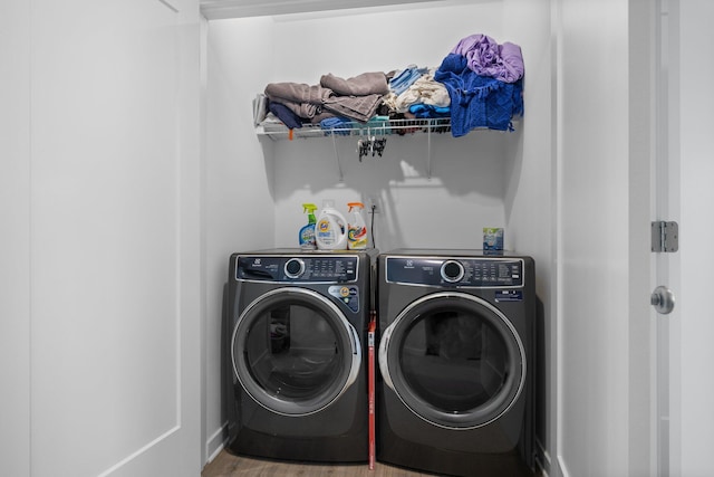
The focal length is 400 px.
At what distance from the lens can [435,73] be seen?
2.13m

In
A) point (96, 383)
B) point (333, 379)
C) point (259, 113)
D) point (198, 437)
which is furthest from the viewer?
point (259, 113)

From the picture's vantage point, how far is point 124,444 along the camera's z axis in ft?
3.76

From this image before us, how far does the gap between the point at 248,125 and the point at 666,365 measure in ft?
6.88

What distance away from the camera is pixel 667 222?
34.1 inches

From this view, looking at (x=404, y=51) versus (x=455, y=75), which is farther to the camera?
(x=404, y=51)

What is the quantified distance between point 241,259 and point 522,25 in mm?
1828

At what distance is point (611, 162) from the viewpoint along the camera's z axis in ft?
3.18

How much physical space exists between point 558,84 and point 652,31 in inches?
24.8

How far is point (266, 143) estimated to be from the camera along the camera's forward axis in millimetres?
2521

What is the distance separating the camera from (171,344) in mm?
1340

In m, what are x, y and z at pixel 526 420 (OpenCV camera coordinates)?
(0.67, 0.72, 1.61)

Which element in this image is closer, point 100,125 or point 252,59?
point 100,125

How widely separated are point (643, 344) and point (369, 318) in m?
1.10

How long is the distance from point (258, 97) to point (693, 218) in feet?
6.80

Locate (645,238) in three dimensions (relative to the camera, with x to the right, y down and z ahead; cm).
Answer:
(62, 0, 87)

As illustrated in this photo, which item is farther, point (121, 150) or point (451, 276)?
point (451, 276)

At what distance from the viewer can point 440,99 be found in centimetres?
204

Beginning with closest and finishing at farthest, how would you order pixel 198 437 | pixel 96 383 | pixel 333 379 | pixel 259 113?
1. pixel 96 383
2. pixel 198 437
3. pixel 333 379
4. pixel 259 113

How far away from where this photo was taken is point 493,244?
2070mm

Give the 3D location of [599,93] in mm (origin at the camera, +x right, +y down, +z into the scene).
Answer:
(639, -382, 1062)

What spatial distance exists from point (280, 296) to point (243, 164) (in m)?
0.83

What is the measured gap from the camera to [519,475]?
1613mm
